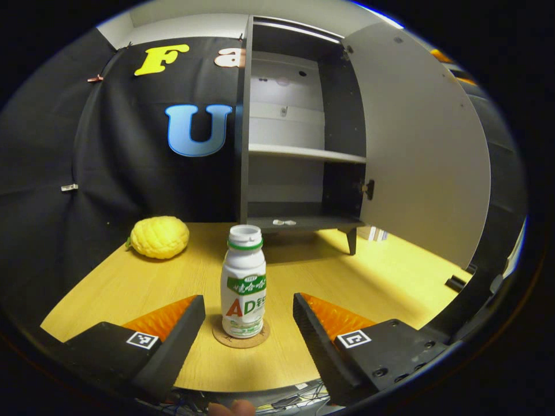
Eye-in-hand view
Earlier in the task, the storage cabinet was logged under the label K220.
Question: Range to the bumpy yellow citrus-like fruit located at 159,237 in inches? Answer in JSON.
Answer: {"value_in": 15.1}

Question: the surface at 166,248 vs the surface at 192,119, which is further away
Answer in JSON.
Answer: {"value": "surface at 192,119"}

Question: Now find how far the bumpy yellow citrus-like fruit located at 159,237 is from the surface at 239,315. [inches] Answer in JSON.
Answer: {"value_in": 12.4}

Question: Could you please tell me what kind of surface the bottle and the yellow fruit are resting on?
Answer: They are on a light, yellowish wood-toned tabletop.

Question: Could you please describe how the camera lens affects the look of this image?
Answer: The view has a strong wide-angle, fisheye-like distortion with dark, rounded edges.

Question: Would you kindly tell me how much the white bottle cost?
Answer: Sorry, the photo can't show that.

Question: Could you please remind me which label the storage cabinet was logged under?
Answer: It was K220.

